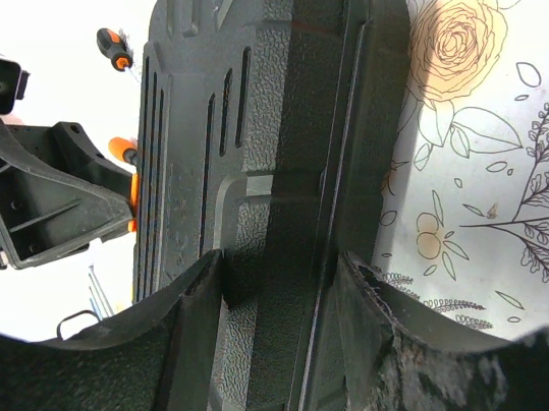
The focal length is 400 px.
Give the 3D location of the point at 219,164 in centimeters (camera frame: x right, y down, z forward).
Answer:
(-2.0, -1.5, 14.5)

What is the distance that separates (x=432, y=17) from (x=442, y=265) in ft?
0.296

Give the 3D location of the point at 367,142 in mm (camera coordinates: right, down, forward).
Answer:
(32, -22, 139)

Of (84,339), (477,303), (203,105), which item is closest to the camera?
(84,339)

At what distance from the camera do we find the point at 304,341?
142 millimetres

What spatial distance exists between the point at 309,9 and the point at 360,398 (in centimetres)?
10.9

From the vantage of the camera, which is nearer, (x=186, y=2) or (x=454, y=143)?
(x=454, y=143)

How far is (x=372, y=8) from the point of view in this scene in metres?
0.125

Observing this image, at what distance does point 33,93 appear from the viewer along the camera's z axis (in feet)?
2.382

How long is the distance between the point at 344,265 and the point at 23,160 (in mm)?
218

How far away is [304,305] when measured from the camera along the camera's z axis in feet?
0.452

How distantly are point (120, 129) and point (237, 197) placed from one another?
479mm

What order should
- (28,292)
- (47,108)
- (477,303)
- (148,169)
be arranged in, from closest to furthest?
(477,303) < (148,169) < (47,108) < (28,292)

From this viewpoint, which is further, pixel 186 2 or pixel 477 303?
pixel 186 2

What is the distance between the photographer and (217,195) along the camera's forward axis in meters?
0.143

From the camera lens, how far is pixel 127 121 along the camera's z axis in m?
0.520

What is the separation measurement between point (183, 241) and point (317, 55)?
9.9 centimetres

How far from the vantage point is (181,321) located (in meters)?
0.086

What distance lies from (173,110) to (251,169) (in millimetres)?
73

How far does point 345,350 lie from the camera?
0.124 metres

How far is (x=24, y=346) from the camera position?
40 millimetres

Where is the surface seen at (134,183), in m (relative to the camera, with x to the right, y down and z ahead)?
(-0.082, -0.013, 0.236)

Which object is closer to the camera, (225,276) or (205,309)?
(205,309)
